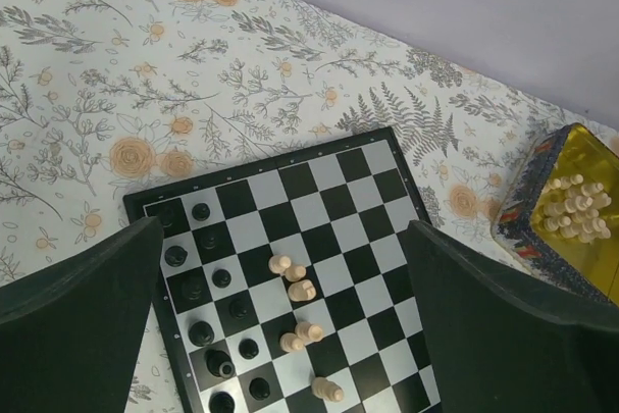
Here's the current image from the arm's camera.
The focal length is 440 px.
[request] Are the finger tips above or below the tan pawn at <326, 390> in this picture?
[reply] Above.
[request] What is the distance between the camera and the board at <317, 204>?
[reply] About 42.5cm.
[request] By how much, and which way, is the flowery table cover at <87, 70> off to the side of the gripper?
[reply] Left: 19.1cm.
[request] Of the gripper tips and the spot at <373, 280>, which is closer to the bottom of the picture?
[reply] The spot at <373, 280>.
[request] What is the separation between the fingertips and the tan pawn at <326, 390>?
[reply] About 25.8cm.
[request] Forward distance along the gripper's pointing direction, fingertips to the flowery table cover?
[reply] About 25.5cm.
